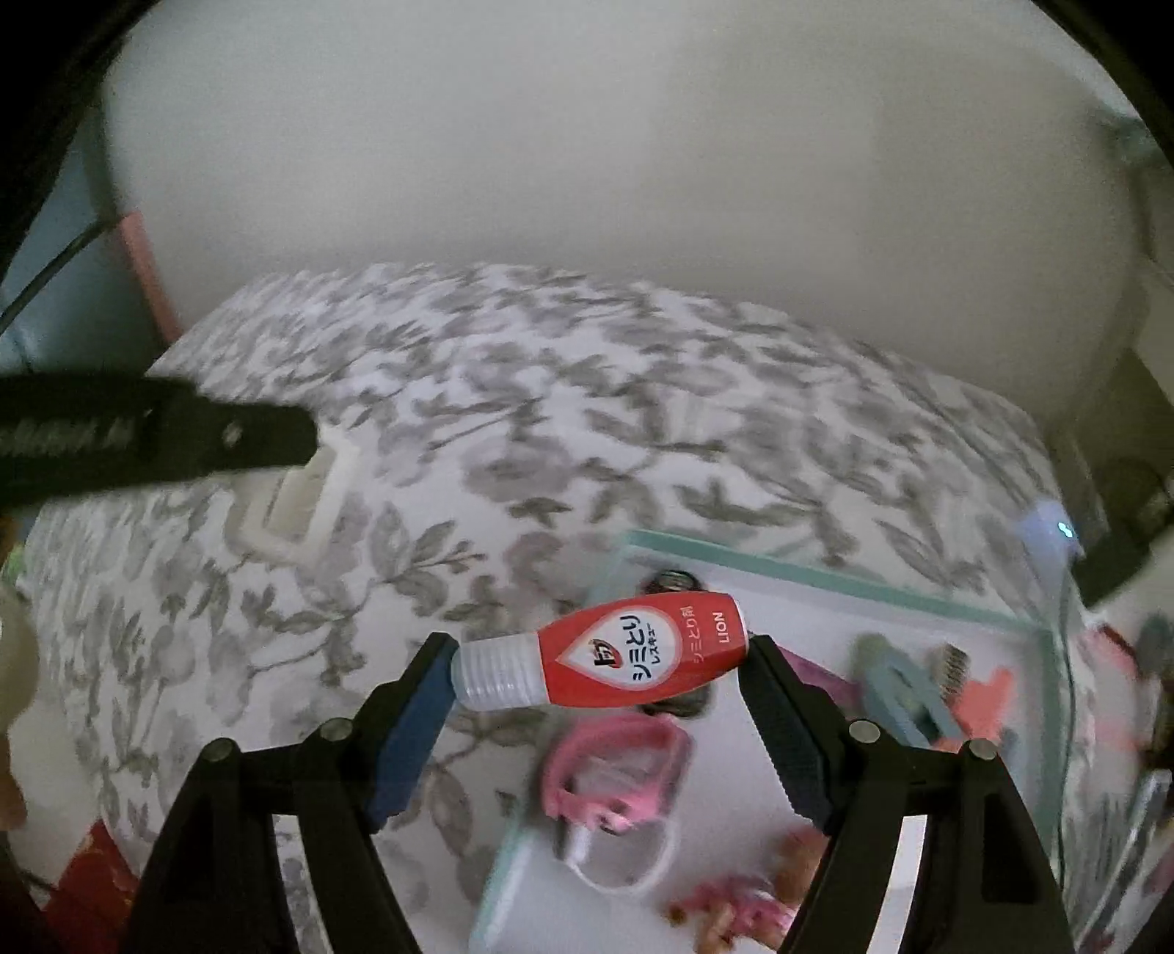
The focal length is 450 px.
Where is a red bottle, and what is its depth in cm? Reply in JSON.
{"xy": [637, 650], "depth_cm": 10.2}
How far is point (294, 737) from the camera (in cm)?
18.3
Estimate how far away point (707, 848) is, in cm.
15.5
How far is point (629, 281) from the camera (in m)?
0.439
